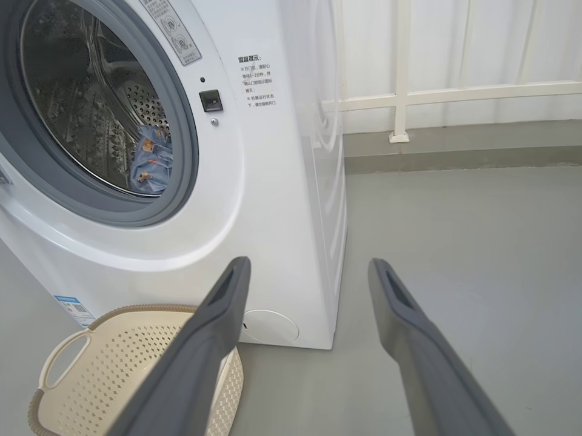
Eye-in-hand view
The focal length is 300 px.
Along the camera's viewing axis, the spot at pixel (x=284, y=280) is 0.434 metres out.
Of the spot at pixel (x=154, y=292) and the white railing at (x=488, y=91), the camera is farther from the white railing at (x=488, y=91).
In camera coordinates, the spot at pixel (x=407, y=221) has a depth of 0.826 metres.
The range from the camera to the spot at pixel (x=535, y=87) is 0.947 metres.
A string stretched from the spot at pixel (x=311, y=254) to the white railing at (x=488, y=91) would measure 0.998 metres.
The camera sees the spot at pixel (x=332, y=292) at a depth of 0.514 metres.
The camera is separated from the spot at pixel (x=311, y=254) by 0.393 metres.
